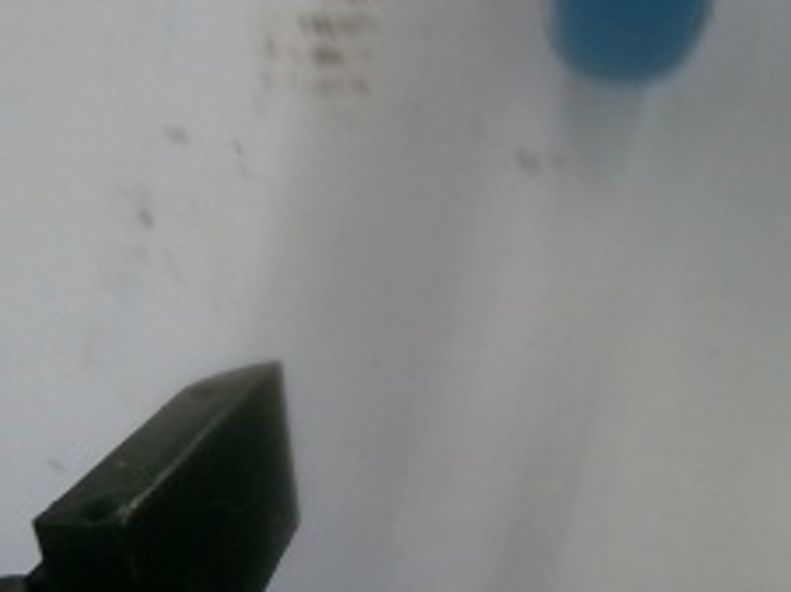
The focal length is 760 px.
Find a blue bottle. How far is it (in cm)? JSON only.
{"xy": [635, 5], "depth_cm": 26.0}
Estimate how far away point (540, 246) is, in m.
0.261
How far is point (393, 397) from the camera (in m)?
0.263
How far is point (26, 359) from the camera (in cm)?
27.2
